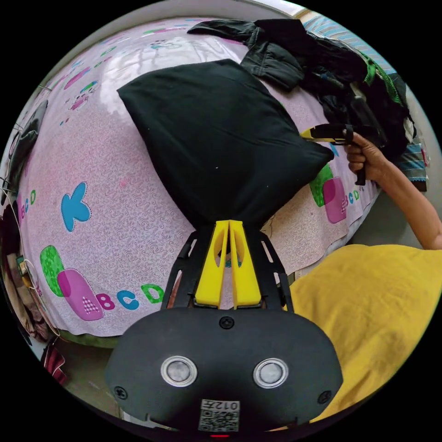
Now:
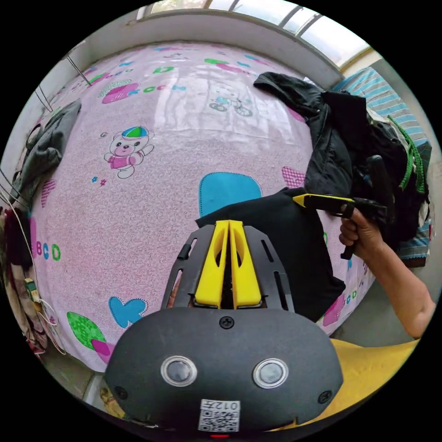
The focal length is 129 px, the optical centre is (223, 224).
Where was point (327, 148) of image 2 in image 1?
[263, 51]
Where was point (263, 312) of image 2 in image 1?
on the gripper
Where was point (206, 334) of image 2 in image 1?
on the gripper
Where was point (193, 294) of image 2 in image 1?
on the gripper
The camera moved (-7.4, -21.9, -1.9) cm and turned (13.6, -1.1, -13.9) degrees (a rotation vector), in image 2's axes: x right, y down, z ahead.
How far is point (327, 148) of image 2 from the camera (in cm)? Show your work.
In image 1: (263, 51)
Lens distortion: too large to triangulate
Estimated depth ≈ 29.2 cm
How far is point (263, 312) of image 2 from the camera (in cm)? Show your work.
In image 1: it moves with the camera, so can't triangulate
Estimated depth ≈ 5.0 cm
